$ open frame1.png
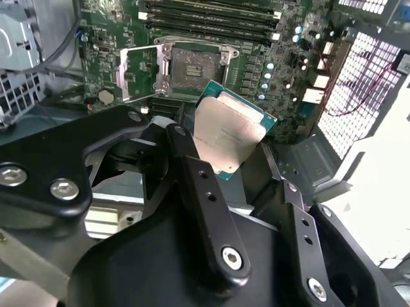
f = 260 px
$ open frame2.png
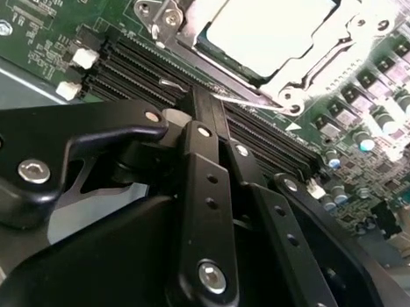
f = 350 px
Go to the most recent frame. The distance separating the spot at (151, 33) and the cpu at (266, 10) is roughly 5.3 centimetres.
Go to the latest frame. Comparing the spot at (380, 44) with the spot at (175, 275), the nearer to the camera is the spot at (175, 275).
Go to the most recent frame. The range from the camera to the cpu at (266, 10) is 14.8 centimetres.
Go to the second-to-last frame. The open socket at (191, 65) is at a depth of 31.6 centimetres.
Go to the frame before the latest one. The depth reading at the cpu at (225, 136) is 14.8 centimetres.
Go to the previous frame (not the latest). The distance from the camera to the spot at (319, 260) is 7.7 centimetres.
